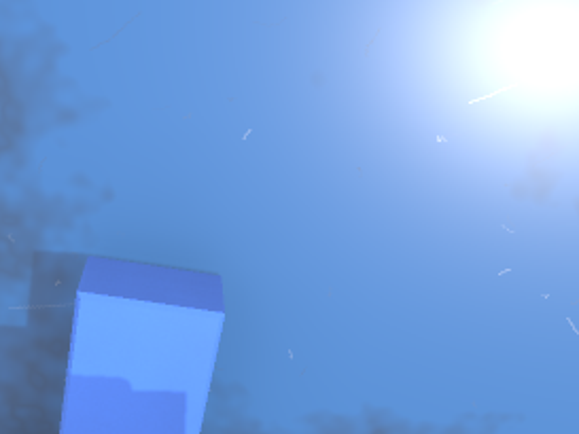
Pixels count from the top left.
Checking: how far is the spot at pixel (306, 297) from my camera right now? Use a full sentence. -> The spot at pixel (306, 297) lies at roughly 16.8 cm from the camera.
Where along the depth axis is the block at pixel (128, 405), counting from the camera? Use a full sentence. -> The block at pixel (128, 405) appears at a camera distance of 15.0 cm.
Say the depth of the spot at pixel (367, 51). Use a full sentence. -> In camera coordinates, the spot at pixel (367, 51) has a depth of 14.6 cm.
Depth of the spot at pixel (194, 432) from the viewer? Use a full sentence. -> The spot at pixel (194, 432) sits 15.5 cm from the camera.
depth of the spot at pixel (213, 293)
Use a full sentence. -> The camera's distance to the spot at pixel (213, 293) comes out to 15.2 cm.
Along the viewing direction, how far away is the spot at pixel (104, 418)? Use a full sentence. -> From the lens, the spot at pixel (104, 418) is about 15.0 cm away.
